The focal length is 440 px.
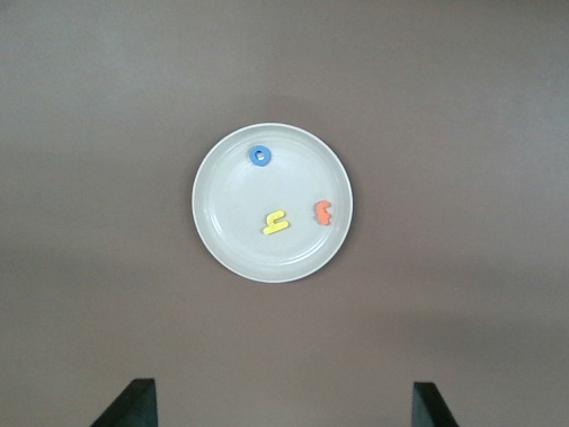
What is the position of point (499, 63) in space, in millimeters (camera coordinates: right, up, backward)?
(264, 184, -522)

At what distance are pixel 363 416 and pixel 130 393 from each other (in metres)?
0.545

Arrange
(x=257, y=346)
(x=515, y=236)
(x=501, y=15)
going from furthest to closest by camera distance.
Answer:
(x=257, y=346)
(x=515, y=236)
(x=501, y=15)

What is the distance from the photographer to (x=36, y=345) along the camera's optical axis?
2.075ft

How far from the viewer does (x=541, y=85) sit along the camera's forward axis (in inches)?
20.49

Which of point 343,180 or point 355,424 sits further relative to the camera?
point 355,424

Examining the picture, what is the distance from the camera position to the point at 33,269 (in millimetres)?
616

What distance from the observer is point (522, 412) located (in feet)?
1.905

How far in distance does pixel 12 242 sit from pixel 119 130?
218mm

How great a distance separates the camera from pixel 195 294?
600 millimetres

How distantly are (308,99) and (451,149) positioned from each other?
0.627 ft

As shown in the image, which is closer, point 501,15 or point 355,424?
point 501,15

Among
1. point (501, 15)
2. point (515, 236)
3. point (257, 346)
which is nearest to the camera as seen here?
point (501, 15)

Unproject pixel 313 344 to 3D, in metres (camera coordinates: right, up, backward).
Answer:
(0.041, -0.181, -0.595)

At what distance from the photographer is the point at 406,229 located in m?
0.561

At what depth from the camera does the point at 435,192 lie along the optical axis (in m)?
0.551

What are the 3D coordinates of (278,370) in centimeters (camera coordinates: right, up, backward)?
(-0.7, -22.0, -60.5)

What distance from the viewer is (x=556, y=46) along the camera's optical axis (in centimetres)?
51.3

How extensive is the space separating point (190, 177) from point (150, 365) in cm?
27.4

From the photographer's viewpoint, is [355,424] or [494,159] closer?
[494,159]

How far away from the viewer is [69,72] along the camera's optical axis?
573 mm

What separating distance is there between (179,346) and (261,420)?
0.160 metres

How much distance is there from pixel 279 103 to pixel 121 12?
0.728 ft
